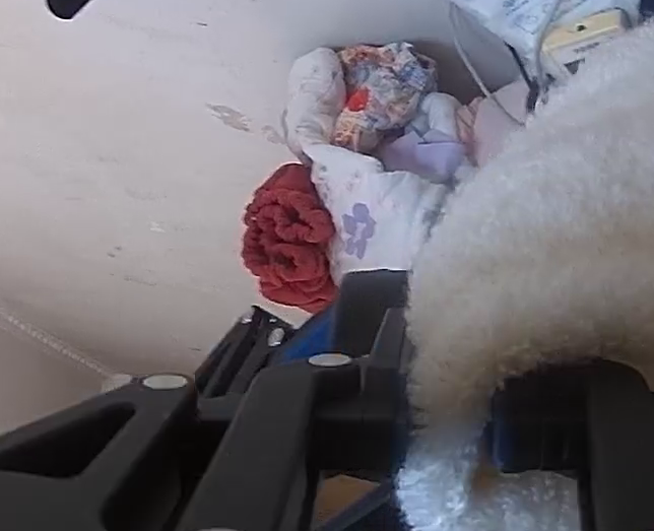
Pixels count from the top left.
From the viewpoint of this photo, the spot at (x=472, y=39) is 73.0 centimeters away.
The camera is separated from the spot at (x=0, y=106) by 107.7 centimeters.
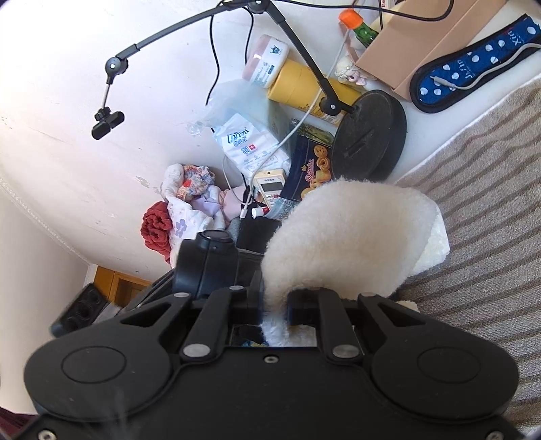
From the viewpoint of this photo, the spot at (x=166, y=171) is 74.4 centimeters away.
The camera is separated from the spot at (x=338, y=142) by 38.6 centimeters.
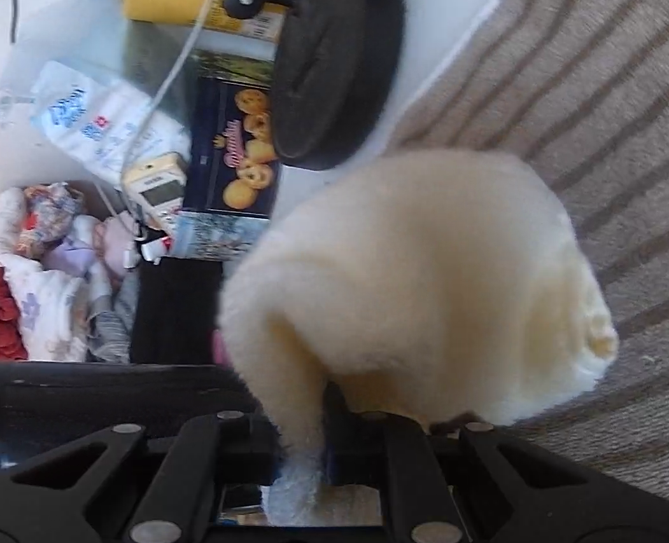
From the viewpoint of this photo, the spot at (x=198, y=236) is 40.8 centimeters away.
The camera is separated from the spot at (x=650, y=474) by 9.9 centimeters.
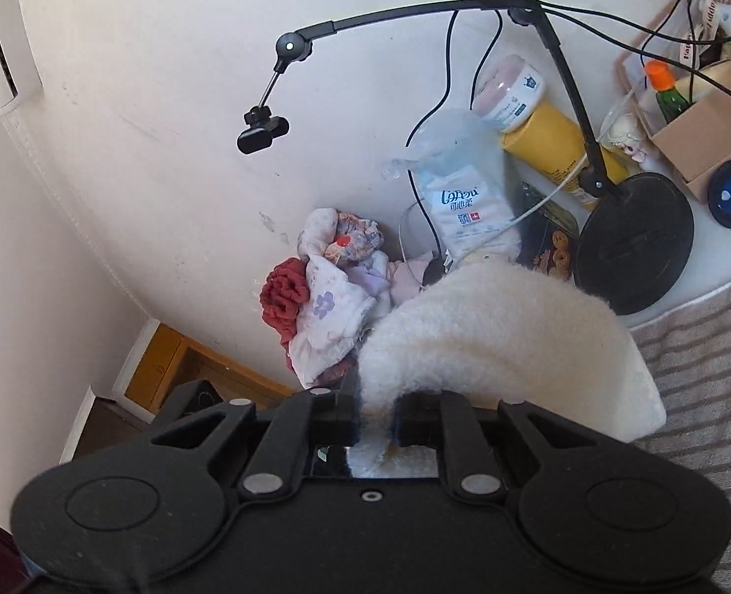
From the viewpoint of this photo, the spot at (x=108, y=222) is 141.6 centimeters away.
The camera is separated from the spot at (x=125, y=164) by 92.0 centimeters.
